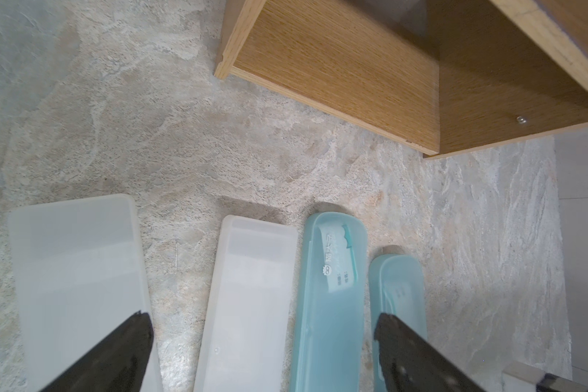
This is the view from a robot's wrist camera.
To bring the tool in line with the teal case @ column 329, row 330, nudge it right.
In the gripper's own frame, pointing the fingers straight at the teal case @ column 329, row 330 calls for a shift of 6 centimeters right and 14 centimeters down.
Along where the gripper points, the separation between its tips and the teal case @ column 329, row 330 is 9 centimeters.
